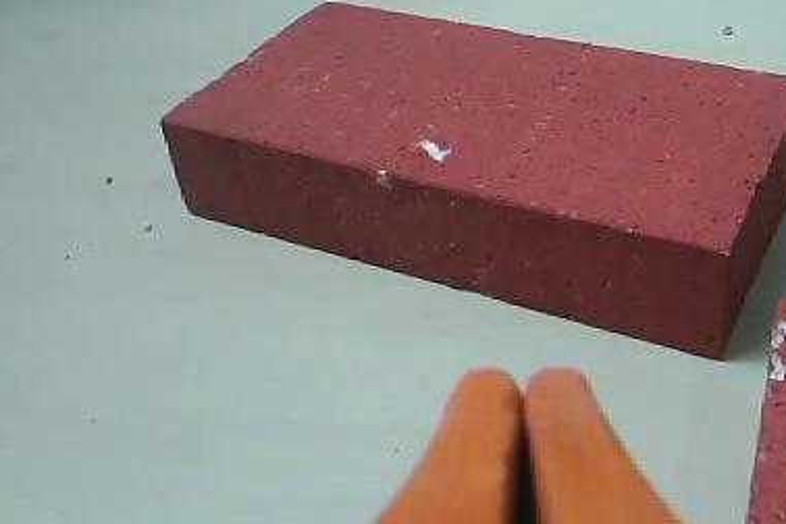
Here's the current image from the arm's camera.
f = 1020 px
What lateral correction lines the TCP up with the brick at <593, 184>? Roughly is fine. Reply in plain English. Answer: 27 millimetres to the right to line up with the brick at <593, 184>.
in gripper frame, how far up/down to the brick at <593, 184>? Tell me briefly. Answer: You'd move 58 millimetres down.
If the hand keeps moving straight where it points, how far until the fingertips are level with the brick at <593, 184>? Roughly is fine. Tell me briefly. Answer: 240 millimetres or so.
